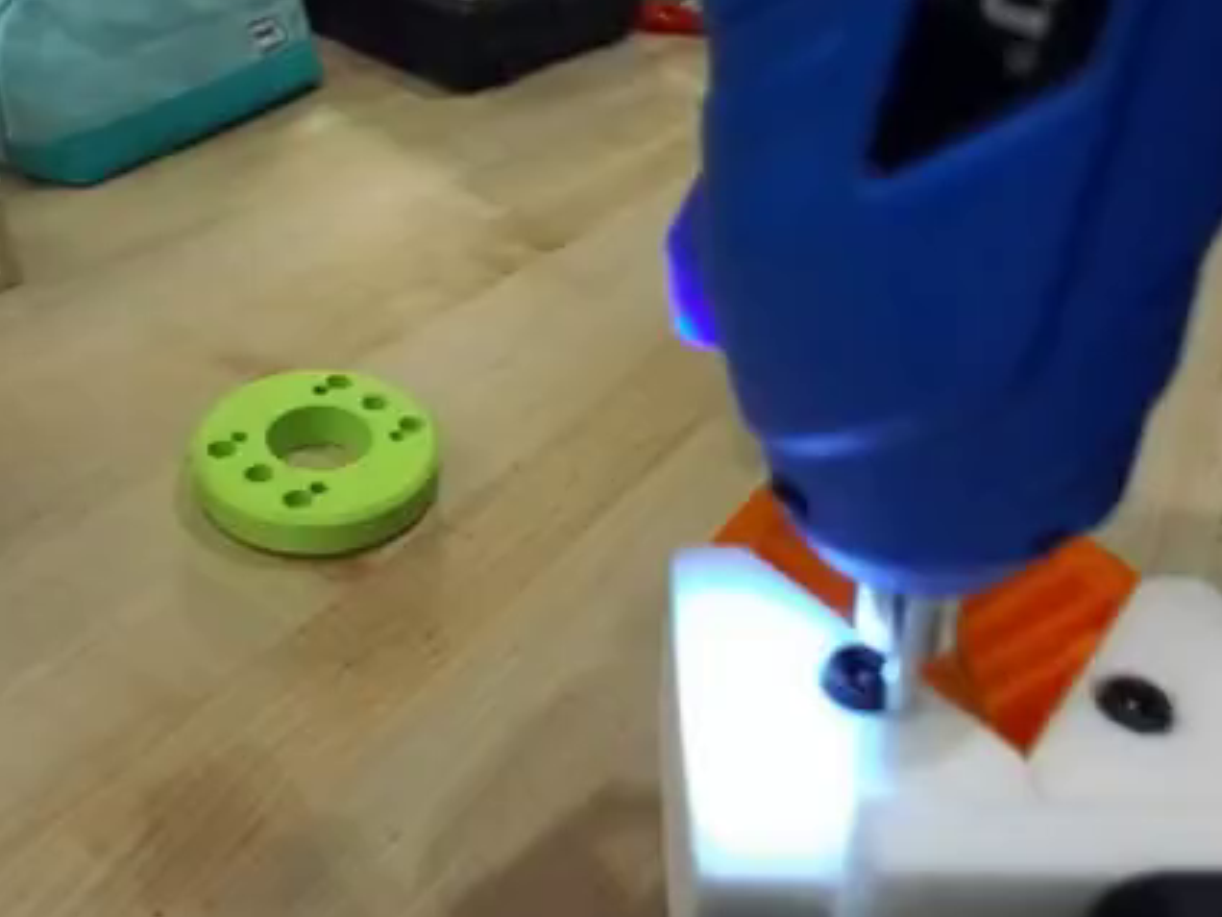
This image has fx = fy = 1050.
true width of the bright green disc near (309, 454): 85 millimetres
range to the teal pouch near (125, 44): 547 millimetres
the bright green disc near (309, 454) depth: 409 millimetres
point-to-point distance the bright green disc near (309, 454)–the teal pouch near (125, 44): 287 millimetres
